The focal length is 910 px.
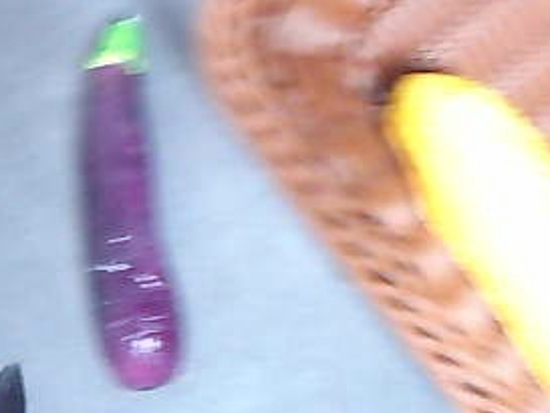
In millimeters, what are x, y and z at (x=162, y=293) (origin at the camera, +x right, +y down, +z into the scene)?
(-48, 37, 390)

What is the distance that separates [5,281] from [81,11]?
0.134 metres

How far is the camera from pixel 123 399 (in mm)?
414

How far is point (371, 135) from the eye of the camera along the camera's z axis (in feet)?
1.294

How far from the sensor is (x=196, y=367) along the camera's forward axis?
0.421 metres

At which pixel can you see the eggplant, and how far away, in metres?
[129, 258], 0.391 metres

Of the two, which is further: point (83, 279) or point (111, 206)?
point (83, 279)

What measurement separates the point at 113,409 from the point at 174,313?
0.057 metres

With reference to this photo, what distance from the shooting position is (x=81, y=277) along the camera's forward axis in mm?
423

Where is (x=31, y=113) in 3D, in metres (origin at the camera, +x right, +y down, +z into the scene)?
(-0.113, -0.043, 0.436)

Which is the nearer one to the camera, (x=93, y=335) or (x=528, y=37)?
(x=528, y=37)

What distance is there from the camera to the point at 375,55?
39.4cm

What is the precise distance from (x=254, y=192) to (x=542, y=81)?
146mm

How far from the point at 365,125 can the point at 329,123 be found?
0.018 metres

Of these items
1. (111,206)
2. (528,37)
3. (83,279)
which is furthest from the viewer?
(83,279)

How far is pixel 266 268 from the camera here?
1.420ft

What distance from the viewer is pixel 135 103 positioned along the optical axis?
0.422 m

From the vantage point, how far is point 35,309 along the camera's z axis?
1.371 feet
